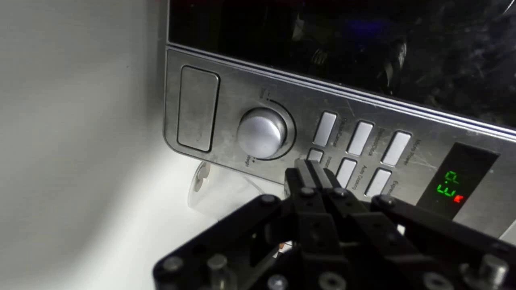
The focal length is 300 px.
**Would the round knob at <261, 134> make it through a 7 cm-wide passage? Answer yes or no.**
Yes

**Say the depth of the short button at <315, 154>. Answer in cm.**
18.5 cm

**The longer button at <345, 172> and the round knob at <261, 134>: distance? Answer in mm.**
59 mm

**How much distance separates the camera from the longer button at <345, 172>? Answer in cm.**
18.5 cm

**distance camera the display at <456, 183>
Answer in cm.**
17.2 cm

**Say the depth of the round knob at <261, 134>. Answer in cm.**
18.0 cm

